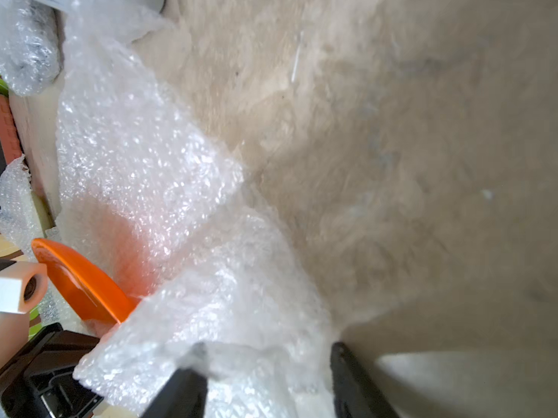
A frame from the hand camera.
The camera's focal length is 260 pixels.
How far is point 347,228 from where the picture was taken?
Depth: 8.6 centimetres.
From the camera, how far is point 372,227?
About 8.1 centimetres.
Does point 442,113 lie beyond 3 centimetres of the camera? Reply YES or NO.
YES.
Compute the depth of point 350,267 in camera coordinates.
Approximately 8.8 centimetres.
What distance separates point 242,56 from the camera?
9.9 centimetres from the camera.
